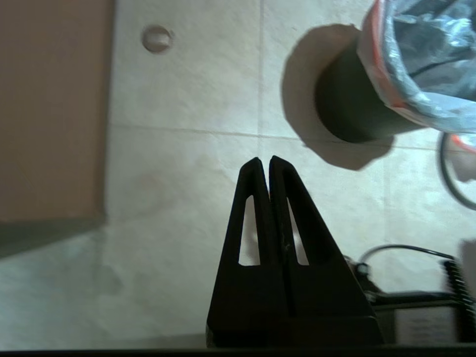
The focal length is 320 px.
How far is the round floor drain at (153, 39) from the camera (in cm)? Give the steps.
Physical span: about 6.1 cm
Opposite edges: (142, 39), (172, 39)
Span in pixels = 172 - 142 = 30 px
Depth = focal length * physical span / span in pixels = 320 * 6.1 / 30 = 65.1 cm
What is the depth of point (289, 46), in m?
0.733
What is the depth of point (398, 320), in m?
0.442
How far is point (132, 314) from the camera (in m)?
0.612
